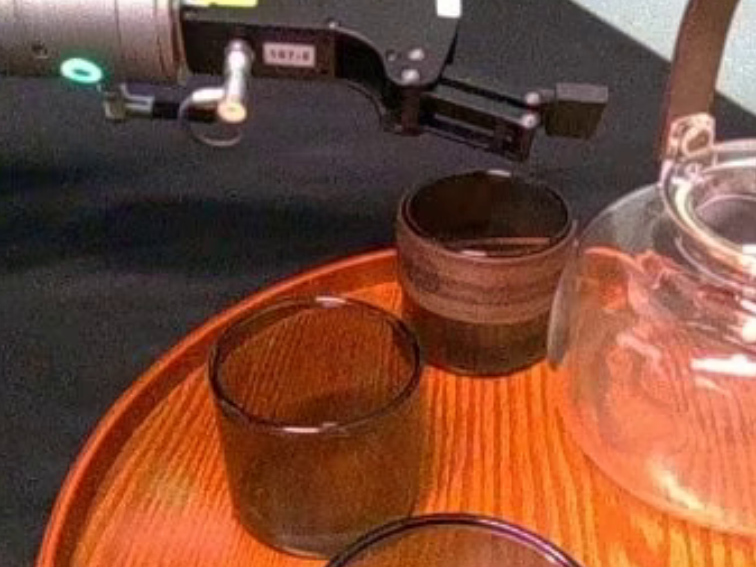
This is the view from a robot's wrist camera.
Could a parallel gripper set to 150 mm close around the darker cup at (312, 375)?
Yes

